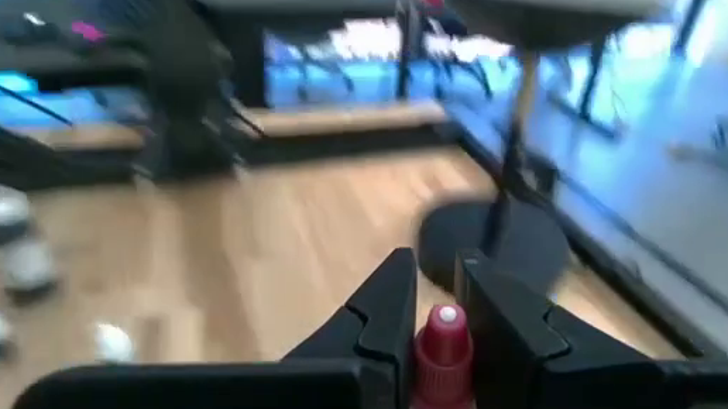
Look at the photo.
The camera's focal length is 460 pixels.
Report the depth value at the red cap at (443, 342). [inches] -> 3.2 in
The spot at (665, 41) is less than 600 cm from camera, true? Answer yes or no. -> Yes
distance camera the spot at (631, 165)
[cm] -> 242.4 cm
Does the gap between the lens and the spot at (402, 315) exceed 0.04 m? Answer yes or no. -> Yes
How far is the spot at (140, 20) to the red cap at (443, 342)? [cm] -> 49.9 cm
